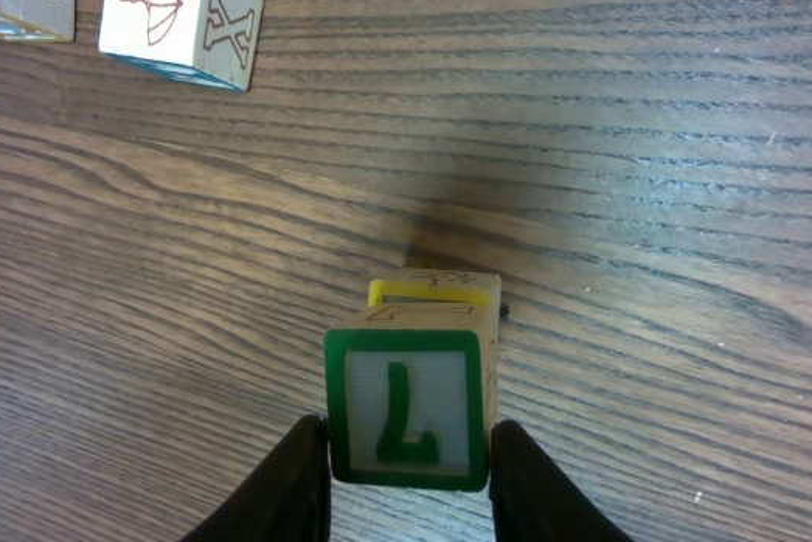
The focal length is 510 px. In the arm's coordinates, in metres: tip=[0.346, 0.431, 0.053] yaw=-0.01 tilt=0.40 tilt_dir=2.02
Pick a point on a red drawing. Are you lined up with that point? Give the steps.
Red drawing: pixel (225, 30)
Where the gripper would land: (421, 445)
Offset right in the image: about -0.065 m
Offset up in the image: about 0.096 m
Image right, in the arm's axes = (cos(yaw), sin(yaw)) = (cos(-0.01), sin(-0.01)) = (1.000, -0.010)
Image up, in the arm's axes = (-sin(yaw), cos(yaw)) = (0.010, 1.000)
Move = offset right * image right + offset up * image up = -0.065 * (1.000, -0.010) + 0.096 * (0.010, 1.000) = (-0.064, 0.097) m
Goal = tip + move = (0.346, 0.431) + (-0.064, 0.097) = (0.282, 0.528) m
Length of the move = sqrt((-0.064)^2 + 0.097^2) = 0.116 m
Lined up (within 0.02 m)? 0.116 >= 0.02, so no
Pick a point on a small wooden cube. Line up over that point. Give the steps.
Small wooden cube: pixel (412, 350)
Where the gripper would land: (421, 445)
Offset right in the image: about -0.001 m
Offset up in the image: about 0.020 m
Image right, in the arm's axes = (cos(yaw), sin(yaw)) = (cos(-0.01), sin(-0.01)) = (1.000, -0.010)
Image up, in the arm's axes = (-sin(yaw), cos(yaw)) = (0.010, 1.000)
Move = offset right * image right + offset up * image up = -0.001 * (1.000, -0.010) + 0.020 * (0.010, 1.000) = (-0.001, 0.020) m
Goal = tip + move = (0.346, 0.431) + (-0.001, 0.020) = (0.345, 0.451) m
Length of the move = sqrt((-0.001)^2 + 0.020^2) = 0.02002 m
Already lined up (within 0.02 m)? 0.02002 >= 0.02, so no
